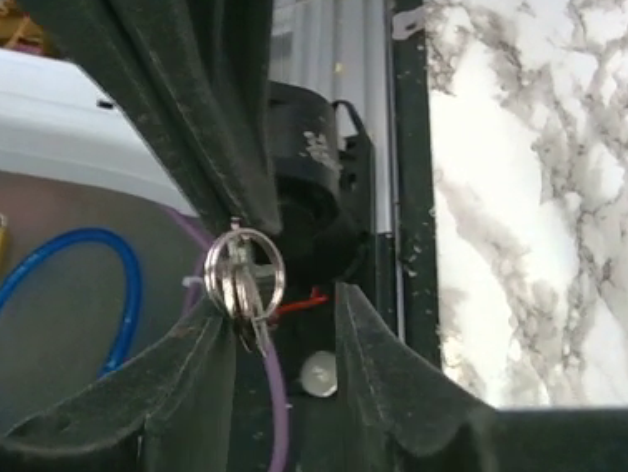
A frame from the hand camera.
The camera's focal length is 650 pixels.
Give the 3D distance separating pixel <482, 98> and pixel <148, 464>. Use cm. That's roughly 45.5 centimetres.
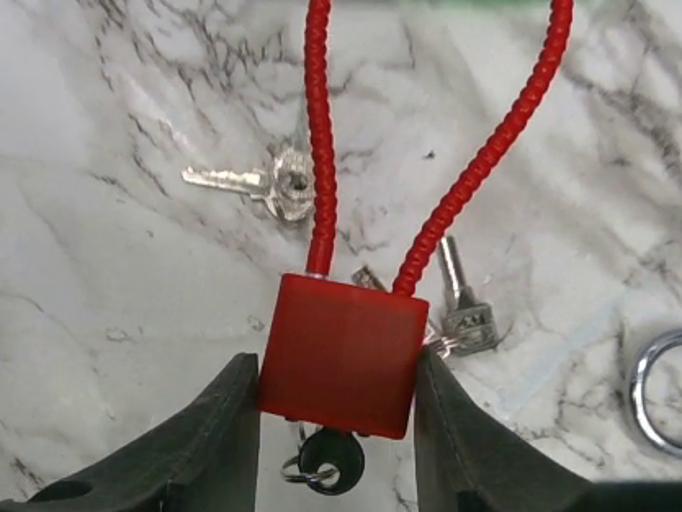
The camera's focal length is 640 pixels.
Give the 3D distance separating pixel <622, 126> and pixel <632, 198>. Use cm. That's roughly 2.7 centimetres.
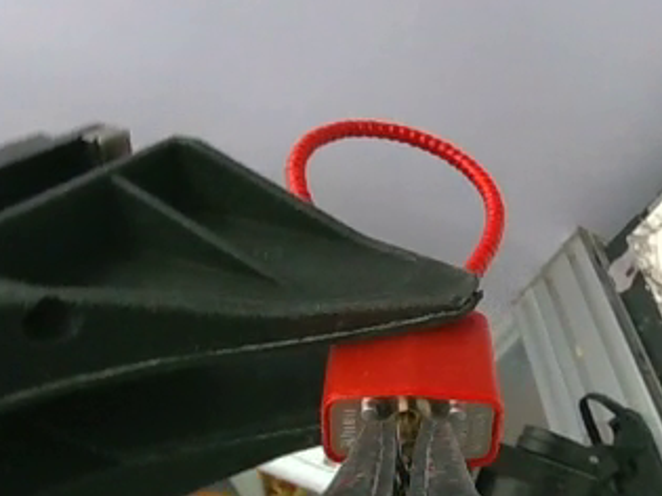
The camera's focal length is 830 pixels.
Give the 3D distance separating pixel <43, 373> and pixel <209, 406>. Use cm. That's roughly 3.7 centimetres.
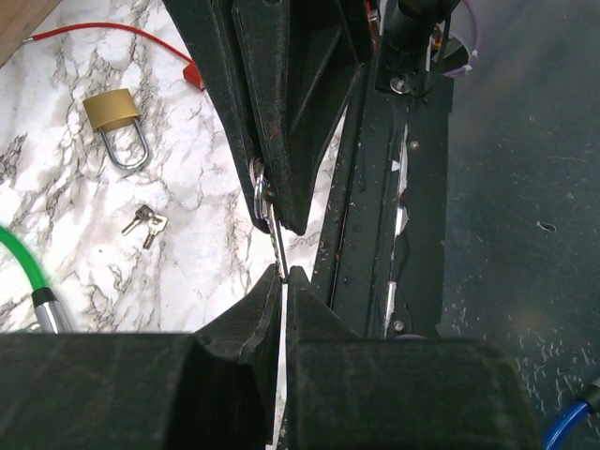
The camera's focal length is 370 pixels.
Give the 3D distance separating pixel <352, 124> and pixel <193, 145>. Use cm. That's roughly 21.0 centimetres.
